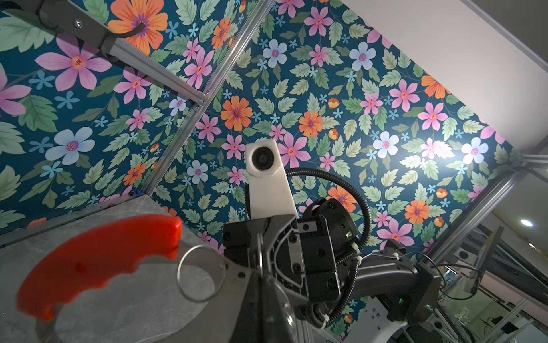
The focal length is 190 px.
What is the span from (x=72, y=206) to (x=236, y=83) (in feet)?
1.902

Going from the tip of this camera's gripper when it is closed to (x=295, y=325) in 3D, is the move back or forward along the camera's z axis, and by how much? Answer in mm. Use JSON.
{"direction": "back", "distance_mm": 30}

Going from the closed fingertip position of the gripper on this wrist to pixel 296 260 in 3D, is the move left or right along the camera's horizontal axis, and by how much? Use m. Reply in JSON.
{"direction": "right", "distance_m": 0.026}

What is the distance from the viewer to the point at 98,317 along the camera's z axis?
0.360 metres

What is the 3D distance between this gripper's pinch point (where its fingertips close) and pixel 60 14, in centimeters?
35.7

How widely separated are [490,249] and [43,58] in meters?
1.129

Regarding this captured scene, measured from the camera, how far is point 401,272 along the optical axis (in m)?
0.326

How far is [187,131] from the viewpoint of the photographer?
71.1 cm

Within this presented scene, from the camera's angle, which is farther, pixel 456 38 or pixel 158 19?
pixel 456 38

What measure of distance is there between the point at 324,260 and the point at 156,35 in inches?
18.94

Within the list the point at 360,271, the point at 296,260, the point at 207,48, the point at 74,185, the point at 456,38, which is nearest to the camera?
the point at 296,260

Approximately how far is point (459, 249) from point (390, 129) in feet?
1.575

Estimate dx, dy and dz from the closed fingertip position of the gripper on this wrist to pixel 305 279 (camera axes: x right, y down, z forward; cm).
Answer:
(3.3, 3.1, 6.1)

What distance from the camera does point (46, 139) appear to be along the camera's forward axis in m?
0.336

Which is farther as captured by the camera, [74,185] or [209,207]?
[209,207]

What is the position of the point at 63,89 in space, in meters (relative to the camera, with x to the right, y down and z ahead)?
(-0.328, -0.128, 0.311)

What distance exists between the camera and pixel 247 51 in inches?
26.78

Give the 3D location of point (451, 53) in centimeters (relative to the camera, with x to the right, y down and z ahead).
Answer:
(62.8, -37.6, 64.3)

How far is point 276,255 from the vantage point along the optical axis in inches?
6.17

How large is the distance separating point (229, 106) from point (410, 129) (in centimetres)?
64.7

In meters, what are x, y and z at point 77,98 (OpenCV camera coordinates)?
(-0.331, -0.124, 0.338)

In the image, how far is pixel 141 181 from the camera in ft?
2.290

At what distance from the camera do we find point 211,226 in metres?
0.775

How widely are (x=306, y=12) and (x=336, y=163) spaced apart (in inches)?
19.64

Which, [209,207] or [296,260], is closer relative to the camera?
[296,260]

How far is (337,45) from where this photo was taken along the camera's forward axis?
656 millimetres

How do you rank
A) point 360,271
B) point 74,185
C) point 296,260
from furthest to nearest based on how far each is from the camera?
point 74,185 > point 360,271 > point 296,260
